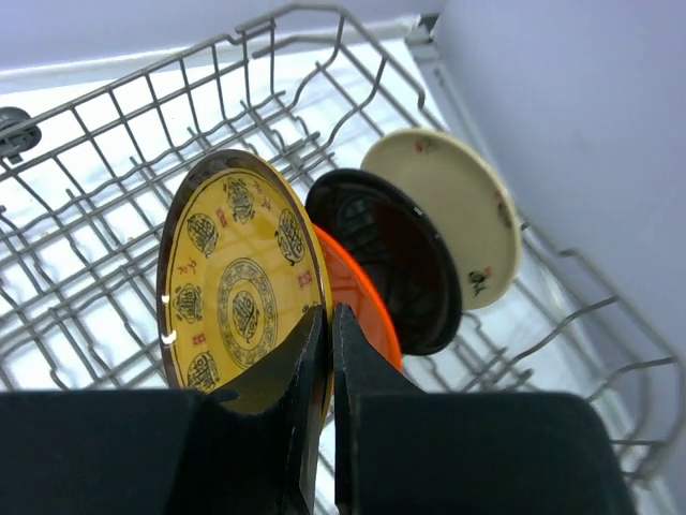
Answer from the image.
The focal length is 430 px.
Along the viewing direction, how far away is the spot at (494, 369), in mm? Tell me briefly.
Roughly 362 mm from the viewpoint.

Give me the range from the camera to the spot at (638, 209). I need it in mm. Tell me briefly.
Maybe 342 mm.

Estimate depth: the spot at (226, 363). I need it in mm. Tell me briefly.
The depth is 214 mm.

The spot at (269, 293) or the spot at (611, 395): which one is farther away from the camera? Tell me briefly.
The spot at (611, 395) is further.

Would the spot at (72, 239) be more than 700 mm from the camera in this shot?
no

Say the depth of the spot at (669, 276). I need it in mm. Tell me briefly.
Roughly 335 mm.

